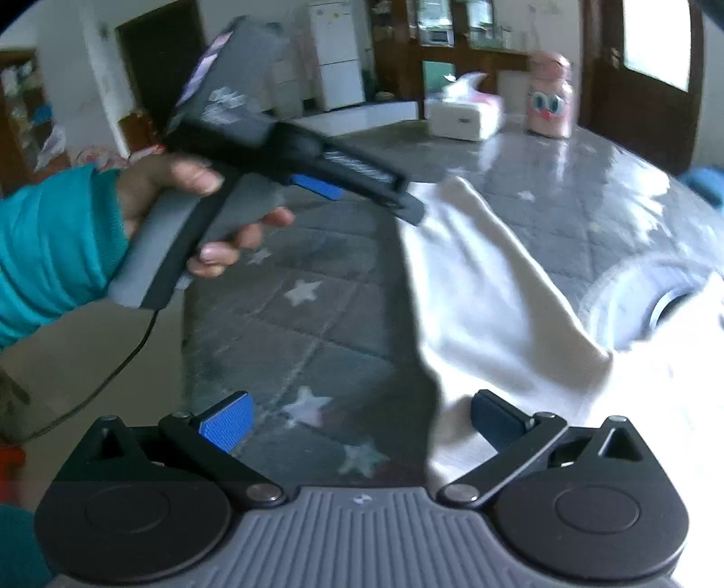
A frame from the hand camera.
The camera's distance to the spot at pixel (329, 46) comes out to 112.3 inches.
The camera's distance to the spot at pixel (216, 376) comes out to 7.5 inches.
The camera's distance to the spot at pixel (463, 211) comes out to 10.5 inches.
